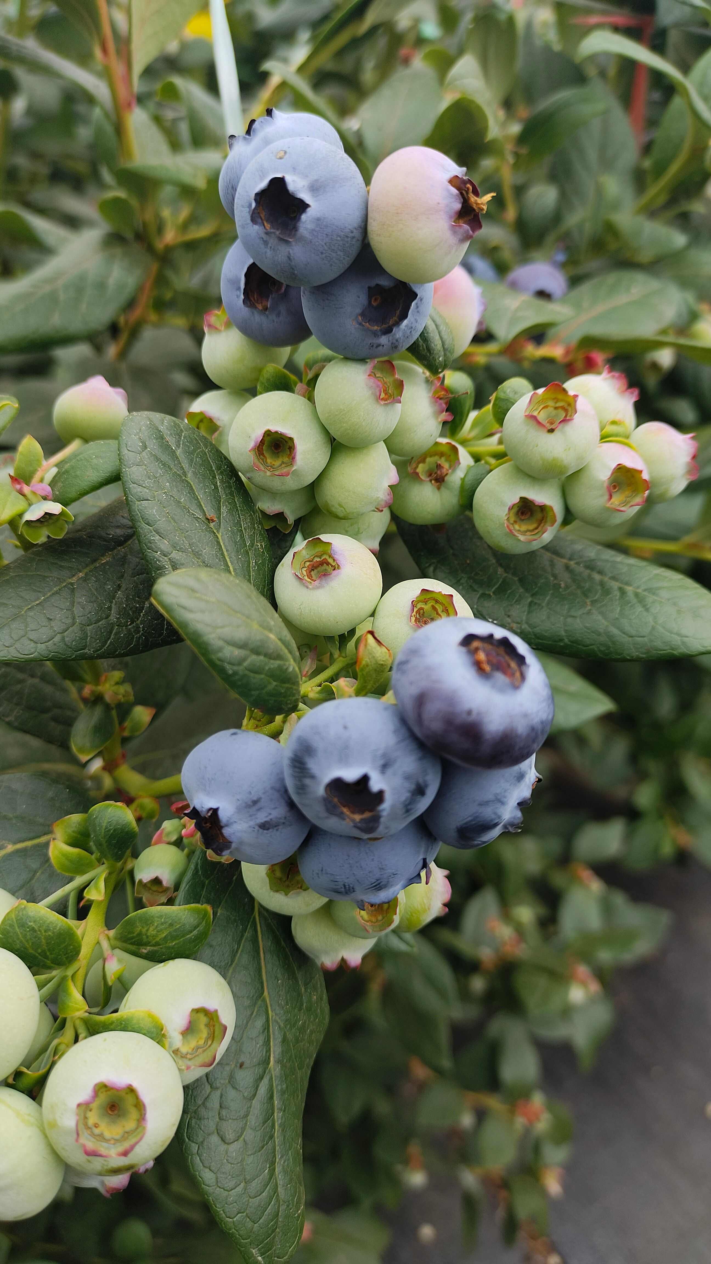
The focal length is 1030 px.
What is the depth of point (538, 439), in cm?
13.2
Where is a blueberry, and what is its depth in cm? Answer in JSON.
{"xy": [473, 693], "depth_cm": 9.7}
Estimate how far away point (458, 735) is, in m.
0.10
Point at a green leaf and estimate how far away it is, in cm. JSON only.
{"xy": [189, 502], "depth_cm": 12.7}
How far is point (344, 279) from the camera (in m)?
0.12
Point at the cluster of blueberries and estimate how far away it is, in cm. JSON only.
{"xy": [380, 780], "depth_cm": 9.9}
